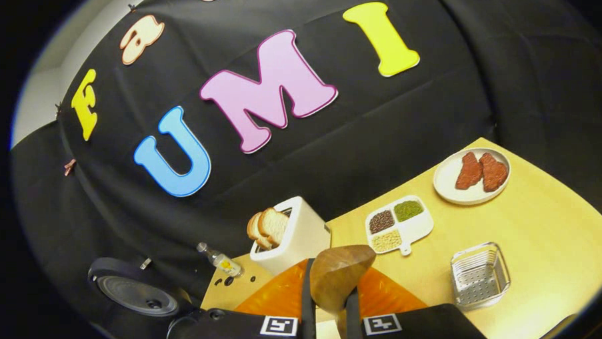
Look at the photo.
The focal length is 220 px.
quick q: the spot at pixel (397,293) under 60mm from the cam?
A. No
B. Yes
A. No
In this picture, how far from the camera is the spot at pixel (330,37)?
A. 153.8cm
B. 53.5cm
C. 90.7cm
B. 53.5cm
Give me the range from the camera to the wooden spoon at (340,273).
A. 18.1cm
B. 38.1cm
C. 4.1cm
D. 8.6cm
D. 8.6cm
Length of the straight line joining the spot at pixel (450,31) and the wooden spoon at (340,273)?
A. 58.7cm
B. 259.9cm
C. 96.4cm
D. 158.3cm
C. 96.4cm
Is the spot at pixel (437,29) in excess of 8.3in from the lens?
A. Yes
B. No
A. Yes
